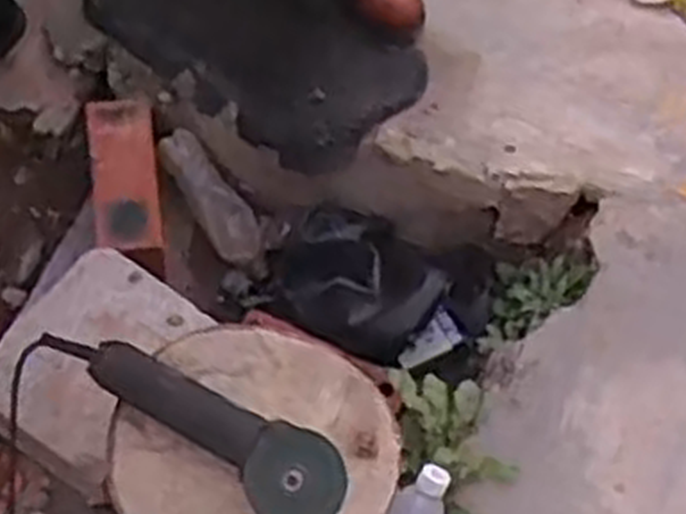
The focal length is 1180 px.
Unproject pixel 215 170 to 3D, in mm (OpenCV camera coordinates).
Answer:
(-176, -119, 1627)

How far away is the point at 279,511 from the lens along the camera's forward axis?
1055 mm

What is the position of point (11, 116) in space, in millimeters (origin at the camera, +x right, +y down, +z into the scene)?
(-484, -204, 1730)

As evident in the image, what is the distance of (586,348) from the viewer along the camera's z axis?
1.381 metres

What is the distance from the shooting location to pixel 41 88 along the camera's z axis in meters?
1.730

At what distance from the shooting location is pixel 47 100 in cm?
172.1

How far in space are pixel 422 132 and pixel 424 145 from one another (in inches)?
0.84

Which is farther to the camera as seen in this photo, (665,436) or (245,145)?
(245,145)

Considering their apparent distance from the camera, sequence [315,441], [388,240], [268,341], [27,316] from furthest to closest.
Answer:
[388,240], [27,316], [268,341], [315,441]

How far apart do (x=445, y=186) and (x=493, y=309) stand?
0.174 metres

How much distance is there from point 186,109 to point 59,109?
0.213 meters

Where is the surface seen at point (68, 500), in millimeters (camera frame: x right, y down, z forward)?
(-342, 304, 1451)

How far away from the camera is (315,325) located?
61.91 inches

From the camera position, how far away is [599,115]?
156.9cm

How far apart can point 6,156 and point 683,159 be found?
0.937 m

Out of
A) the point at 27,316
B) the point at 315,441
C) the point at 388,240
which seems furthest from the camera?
the point at 388,240

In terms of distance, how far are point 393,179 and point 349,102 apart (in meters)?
0.118

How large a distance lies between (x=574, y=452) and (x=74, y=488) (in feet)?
2.031

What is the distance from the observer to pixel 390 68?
1.613 metres

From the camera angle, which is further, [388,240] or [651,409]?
[388,240]

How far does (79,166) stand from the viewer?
1.702m

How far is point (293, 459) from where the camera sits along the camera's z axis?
3.503ft

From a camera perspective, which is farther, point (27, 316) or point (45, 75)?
point (45, 75)
